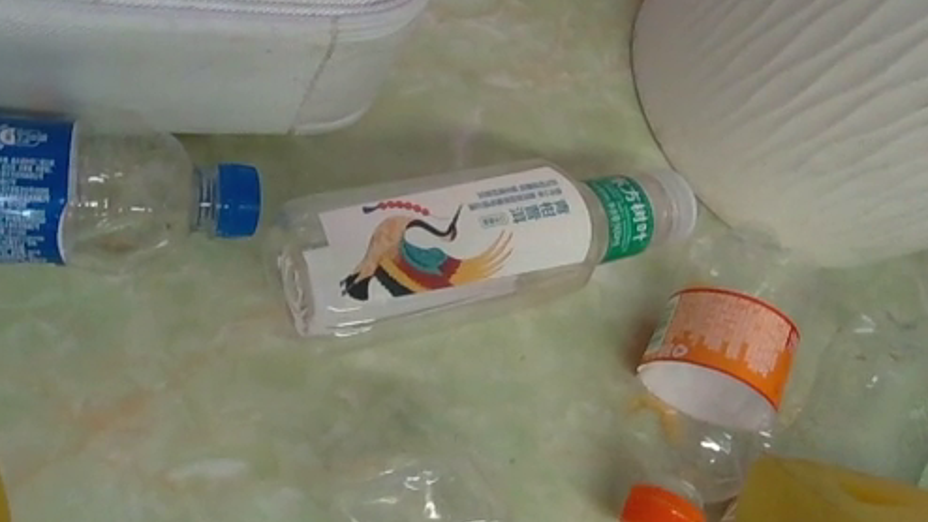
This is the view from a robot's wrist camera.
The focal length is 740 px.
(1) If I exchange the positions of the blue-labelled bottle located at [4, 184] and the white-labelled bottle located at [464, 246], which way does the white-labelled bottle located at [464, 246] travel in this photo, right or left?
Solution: left
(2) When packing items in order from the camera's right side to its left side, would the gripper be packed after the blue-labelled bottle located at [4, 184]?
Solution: no
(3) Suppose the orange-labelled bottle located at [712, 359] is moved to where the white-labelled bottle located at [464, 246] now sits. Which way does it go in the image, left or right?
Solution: left
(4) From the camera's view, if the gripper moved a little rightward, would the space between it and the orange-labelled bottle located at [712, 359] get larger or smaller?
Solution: smaller
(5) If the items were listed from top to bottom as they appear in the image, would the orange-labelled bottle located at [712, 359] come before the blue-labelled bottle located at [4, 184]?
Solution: no
